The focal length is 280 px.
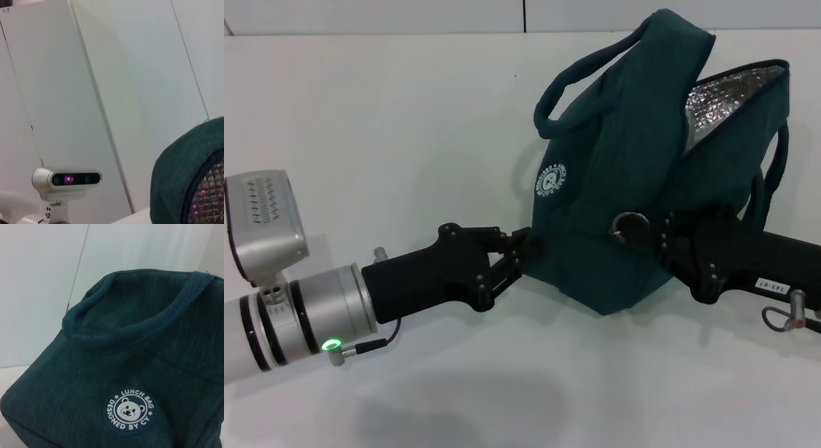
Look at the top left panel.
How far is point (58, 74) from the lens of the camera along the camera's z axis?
143.1 centimetres

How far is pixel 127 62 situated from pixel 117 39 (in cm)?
10.0

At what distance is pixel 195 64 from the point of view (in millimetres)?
686

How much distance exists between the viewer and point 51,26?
1445 millimetres

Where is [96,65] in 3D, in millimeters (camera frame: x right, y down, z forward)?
(-78, -223, 1370)

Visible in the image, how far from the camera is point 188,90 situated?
738 mm

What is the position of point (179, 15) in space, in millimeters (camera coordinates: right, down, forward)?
(165, -237, 697)

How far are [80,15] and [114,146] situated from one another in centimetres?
66.2

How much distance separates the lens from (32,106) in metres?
1.402

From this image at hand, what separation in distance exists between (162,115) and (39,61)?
0.784 meters

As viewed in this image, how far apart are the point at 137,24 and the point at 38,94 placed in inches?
27.97

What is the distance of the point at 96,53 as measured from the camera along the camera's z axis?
1.318 meters

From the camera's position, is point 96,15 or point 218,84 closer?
point 218,84

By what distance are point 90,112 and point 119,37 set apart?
19.98 inches

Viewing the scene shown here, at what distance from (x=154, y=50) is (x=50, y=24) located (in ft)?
2.598

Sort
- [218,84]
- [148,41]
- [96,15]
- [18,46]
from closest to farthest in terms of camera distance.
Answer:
[218,84]
[148,41]
[96,15]
[18,46]

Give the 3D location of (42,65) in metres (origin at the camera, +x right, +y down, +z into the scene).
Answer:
(-0.346, -0.233, 1.423)

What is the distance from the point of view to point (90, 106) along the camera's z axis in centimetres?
144.0

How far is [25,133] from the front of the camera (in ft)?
4.559

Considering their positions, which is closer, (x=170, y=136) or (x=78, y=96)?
(x=170, y=136)

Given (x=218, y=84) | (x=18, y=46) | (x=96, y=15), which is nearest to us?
(x=218, y=84)

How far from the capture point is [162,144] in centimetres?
94.8
